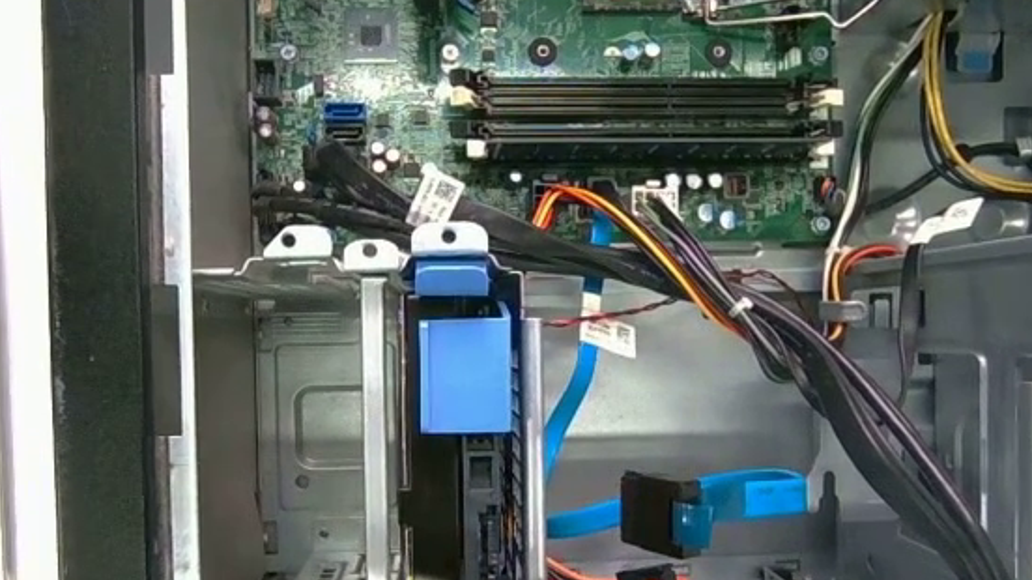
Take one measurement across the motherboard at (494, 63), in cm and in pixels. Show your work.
Actual size ≈ 24.4 cm
Opposite edges: (253, 63), (831, 63)
Size in the image = 831 − 253 = 578 px
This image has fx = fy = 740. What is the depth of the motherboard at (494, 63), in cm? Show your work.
Depth = focal length × actual size ÷ size in the image = 740 × 24.4 ÷ 578 = 31.2 cm
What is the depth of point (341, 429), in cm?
32.1
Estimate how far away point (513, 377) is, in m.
0.186
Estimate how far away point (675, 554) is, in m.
0.203
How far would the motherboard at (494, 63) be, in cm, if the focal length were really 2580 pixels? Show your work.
Depth = focal length × actual size ÷ size in the image = 2580 × 24.4 ÷ 578 = 108.9 cm
